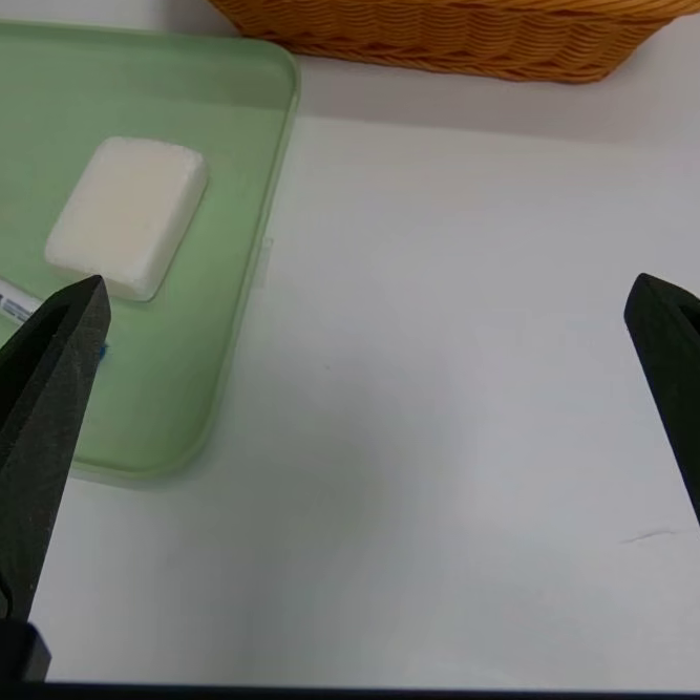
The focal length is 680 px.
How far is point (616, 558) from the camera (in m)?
0.287
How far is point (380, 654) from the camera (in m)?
0.281
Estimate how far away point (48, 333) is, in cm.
10.1
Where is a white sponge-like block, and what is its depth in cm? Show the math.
Location: (117, 234)
Opposite edges: (77, 185), (181, 236)
Size in pixels = √((181 - 77)² + (236 - 185)²) = 116 px
Physical size ≈ 6.2 cm
Depth = focal length · physical size / size in pixels = 680 · 6.2 / 116 = 36.3 cm
